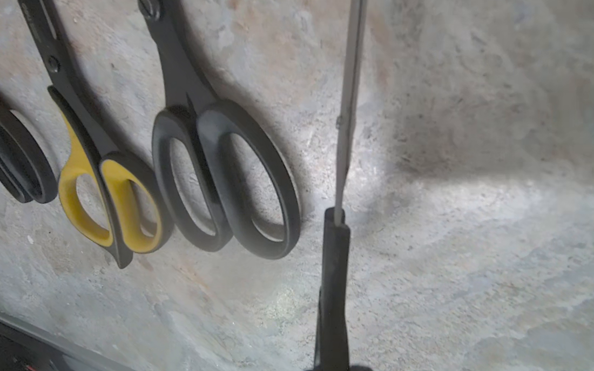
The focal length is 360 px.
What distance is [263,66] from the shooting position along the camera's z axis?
130 millimetres

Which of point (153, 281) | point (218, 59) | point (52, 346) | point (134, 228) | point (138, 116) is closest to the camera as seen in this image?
point (218, 59)

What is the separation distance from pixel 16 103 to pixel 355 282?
215 millimetres

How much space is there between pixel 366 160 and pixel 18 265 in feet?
1.223

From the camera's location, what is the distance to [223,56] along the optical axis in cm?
13.7

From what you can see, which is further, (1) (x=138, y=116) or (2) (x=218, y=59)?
(1) (x=138, y=116)

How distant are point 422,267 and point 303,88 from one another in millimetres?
78

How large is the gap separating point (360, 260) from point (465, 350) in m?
0.056

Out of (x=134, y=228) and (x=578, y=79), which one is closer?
(x=578, y=79)

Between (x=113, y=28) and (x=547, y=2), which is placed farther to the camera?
(x=113, y=28)

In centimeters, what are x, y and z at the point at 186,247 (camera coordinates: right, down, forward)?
(-6.1, 3.2, 21.3)

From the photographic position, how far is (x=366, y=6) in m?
0.103

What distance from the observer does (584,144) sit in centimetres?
9.1

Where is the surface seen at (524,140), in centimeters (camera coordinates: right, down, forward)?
(6.6, -1.2, 9.8)

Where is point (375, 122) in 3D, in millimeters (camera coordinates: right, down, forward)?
(27, -19, 119)

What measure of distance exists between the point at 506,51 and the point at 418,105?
0.028m

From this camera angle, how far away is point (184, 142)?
157mm

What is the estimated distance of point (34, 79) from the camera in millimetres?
205

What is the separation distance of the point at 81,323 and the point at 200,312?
0.602 feet

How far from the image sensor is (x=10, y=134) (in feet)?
0.732

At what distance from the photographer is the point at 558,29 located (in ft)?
0.271

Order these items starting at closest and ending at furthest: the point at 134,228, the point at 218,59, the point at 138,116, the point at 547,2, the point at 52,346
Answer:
1. the point at 547,2
2. the point at 218,59
3. the point at 138,116
4. the point at 134,228
5. the point at 52,346

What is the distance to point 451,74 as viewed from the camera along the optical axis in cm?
10.0
